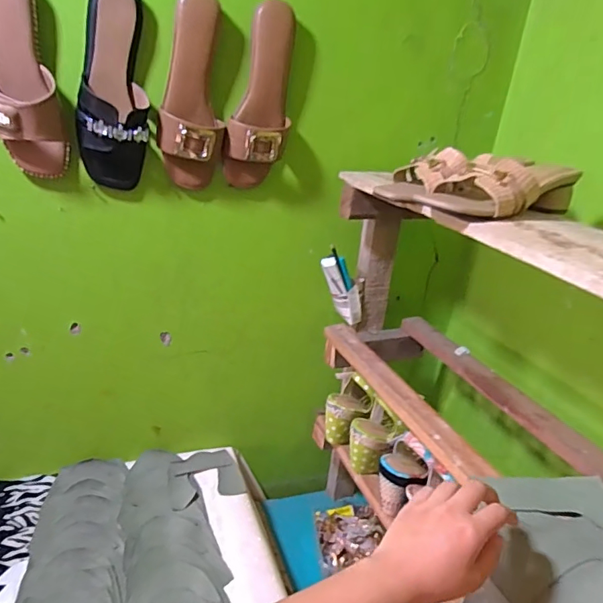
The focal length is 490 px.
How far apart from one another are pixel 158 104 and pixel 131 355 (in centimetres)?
42.0

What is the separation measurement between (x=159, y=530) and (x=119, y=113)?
2.168 feet

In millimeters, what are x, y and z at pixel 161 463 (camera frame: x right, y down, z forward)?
(-284, 331, 958)

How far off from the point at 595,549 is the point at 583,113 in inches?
25.89

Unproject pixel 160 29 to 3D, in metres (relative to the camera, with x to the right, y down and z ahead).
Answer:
(-0.201, -0.377, 0.732)

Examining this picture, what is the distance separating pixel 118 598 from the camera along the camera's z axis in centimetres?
68.0

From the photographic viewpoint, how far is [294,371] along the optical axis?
3.328ft

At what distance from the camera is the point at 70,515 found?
31.64 inches

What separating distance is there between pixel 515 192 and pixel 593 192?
326mm

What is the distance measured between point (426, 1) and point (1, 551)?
1.11 meters

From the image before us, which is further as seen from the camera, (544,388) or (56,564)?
(544,388)

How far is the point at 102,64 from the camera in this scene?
68.9cm

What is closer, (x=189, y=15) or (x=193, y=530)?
(x=189, y=15)

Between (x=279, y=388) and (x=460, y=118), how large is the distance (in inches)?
24.13

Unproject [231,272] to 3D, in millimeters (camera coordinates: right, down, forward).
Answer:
(-130, -48, 903)

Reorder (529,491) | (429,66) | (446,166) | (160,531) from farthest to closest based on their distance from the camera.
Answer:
(429,66) → (160,531) → (446,166) → (529,491)

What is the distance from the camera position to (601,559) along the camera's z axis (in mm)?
428

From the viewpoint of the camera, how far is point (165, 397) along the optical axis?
0.94 meters

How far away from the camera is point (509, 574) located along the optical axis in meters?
0.45

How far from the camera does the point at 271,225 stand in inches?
35.18

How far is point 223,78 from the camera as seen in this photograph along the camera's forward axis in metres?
0.77

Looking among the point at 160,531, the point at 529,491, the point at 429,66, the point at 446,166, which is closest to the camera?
the point at 529,491
